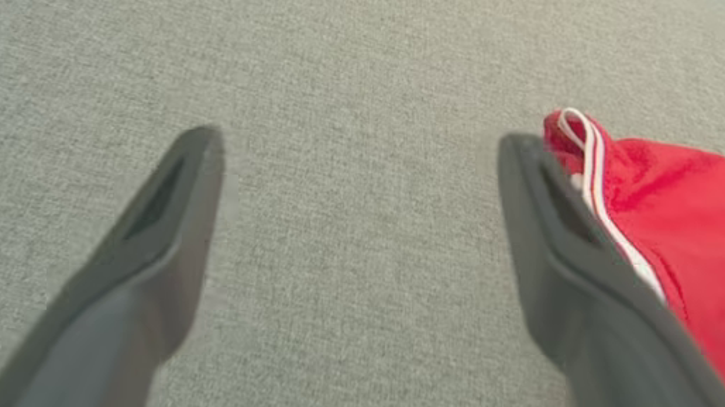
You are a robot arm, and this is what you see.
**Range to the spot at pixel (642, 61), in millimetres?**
Maybe 391 millimetres.

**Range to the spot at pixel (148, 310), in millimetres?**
Maybe 79 millimetres.

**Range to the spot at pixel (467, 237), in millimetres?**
Maybe 267 millimetres.

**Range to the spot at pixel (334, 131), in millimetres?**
Maybe 276 millimetres.

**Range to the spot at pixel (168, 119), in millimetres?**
Maybe 253 millimetres.

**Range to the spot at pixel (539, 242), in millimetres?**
Maybe 85 millimetres.

